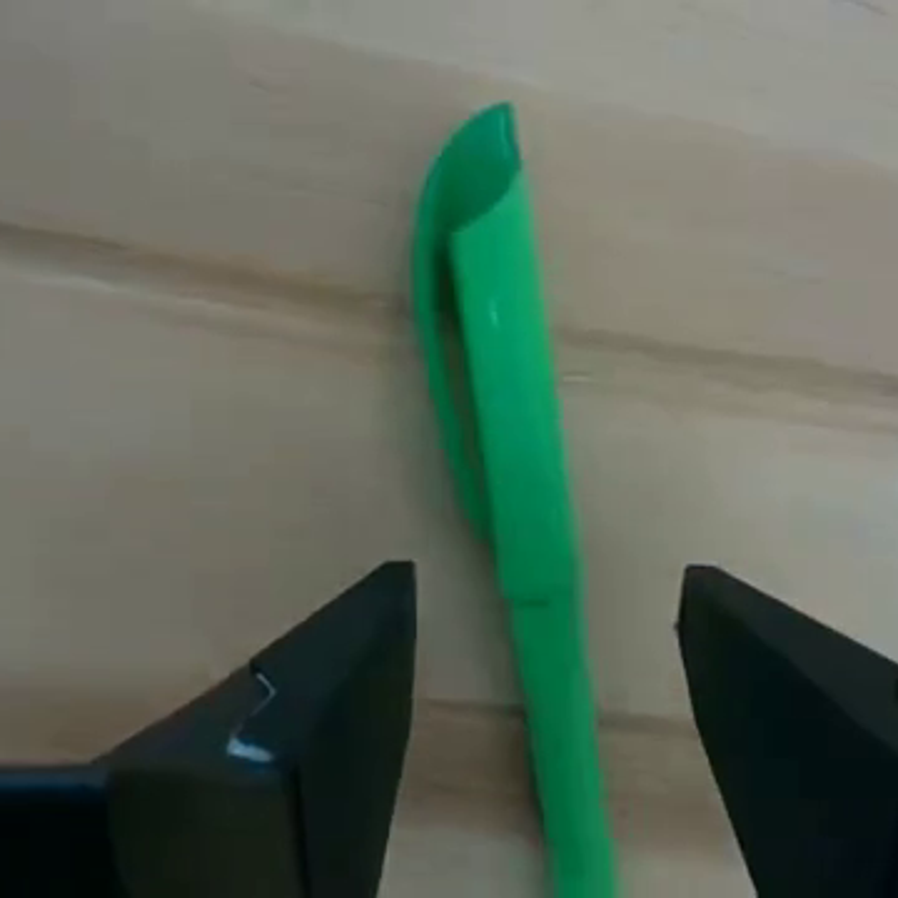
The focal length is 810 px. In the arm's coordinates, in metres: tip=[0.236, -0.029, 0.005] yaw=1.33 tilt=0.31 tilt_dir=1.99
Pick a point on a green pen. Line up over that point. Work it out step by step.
Green pen: at (510, 427)
Where the gripper would land: (546, 594)
Gap right in the picture ≈ -0.005 m
Gap up in the picture ≈ 0.024 m
Picture right, in the arm's axes = (cos(yaw), sin(yaw)) = (cos(1.33), sin(1.33)) = (0.238, 0.971)
Picture up, in the arm's axes = (-sin(yaw), cos(yaw)) = (-0.971, 0.238)
Move = gap right × picture right + gap up × picture up = -0.005 × (0.238, 0.971) + 0.024 × (-0.971, 0.238) = (-0.024, 0.001) m
Goal = tip + move = (0.236, -0.029) + (-0.024, 0.001) = (0.212, -0.028) m
Distance to move = √((-0.024)² + 0.001²) = 0.024 m
Already lined up (within 0.02 m)? 0.024 ≥ 0.02, so no
